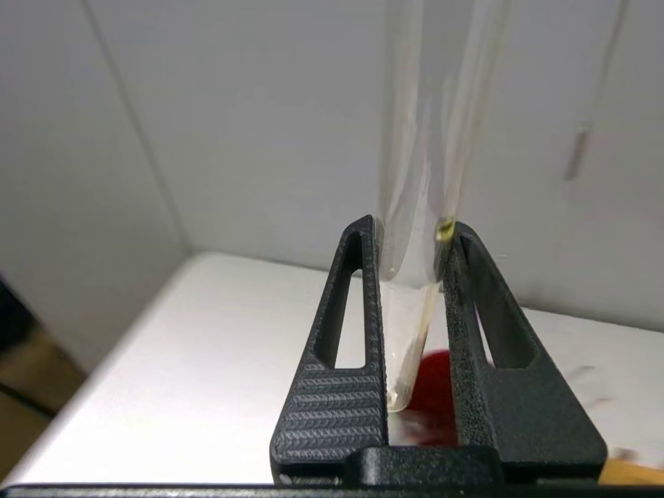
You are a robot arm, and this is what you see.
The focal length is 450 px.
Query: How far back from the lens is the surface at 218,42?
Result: roughly 37.2 centimetres
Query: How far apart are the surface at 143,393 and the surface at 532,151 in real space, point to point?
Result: roughly 40.7 centimetres
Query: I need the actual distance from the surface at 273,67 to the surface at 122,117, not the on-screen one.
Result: roughly 18.7 centimetres
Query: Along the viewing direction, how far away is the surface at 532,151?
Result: roughly 34.4 centimetres
